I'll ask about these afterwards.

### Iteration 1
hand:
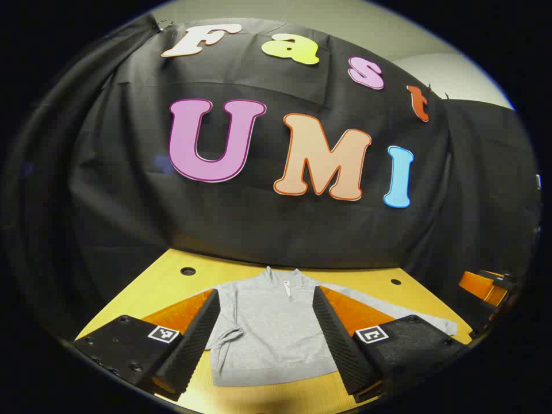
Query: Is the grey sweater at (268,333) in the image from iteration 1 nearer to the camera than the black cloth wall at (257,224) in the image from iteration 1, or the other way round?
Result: The grey sweater

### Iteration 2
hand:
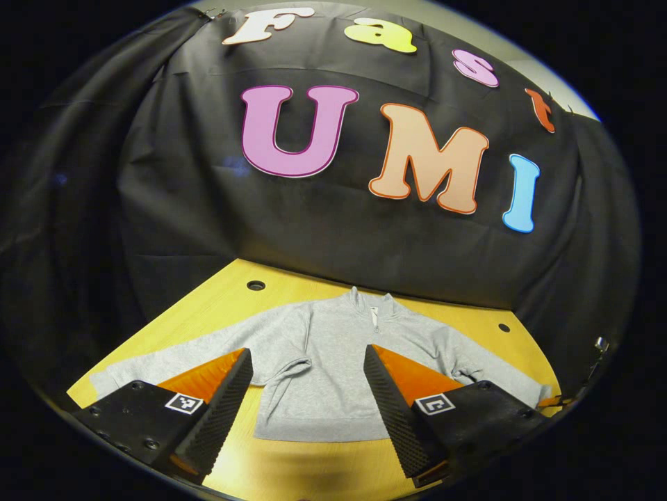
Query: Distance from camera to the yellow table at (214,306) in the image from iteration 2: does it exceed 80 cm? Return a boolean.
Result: False
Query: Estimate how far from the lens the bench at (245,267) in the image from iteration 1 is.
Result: 61.3 cm

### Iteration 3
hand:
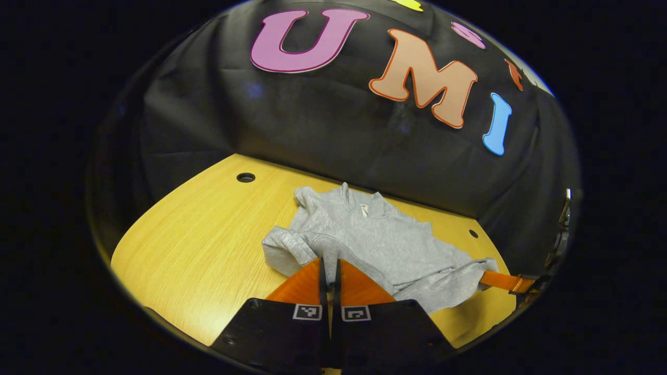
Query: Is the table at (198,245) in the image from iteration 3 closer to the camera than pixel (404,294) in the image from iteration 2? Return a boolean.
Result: True
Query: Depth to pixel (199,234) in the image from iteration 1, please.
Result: 60.1 cm
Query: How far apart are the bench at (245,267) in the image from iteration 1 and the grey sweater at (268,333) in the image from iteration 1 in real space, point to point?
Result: 31.2 cm
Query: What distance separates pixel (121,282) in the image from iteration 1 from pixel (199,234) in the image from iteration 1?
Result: 44.7 cm
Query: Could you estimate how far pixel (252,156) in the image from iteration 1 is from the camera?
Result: 53.7 cm
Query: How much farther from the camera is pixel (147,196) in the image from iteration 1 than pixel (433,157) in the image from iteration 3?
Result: 11.2 cm
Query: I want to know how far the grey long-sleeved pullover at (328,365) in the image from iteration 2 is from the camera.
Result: 36.5 cm
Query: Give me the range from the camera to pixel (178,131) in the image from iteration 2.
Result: 44.8 cm
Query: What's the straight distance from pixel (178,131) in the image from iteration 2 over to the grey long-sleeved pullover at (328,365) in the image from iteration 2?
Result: 79.2 cm
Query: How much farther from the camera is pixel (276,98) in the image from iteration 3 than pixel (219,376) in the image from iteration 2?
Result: 27.5 cm
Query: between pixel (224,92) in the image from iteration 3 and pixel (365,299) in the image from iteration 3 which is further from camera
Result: Pixel (224,92) in the image from iteration 3
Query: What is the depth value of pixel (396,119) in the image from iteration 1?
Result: 53.4 cm
